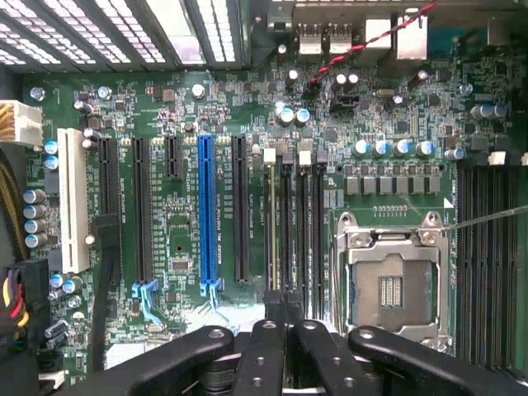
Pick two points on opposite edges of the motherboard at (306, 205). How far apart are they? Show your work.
Physical size: about 26.9 cm
Edge pixels: (32, 227), (457, 194)
Apparent size = sqrt((457 - 32)^2 + (227 - 194)^2) = 426 px
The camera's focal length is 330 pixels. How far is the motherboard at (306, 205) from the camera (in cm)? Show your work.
Distance from the camera = focal length * physical size / apparent size = 330 * 26.9 / 426 = 20.8 cm
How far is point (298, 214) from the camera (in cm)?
20.5
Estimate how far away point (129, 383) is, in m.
0.076
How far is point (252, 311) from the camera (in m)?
0.209
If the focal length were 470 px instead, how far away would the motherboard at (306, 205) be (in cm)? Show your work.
Distance from the camera = focal length * physical size / apparent size = 470 * 26.9 / 426 = 29.7 cm
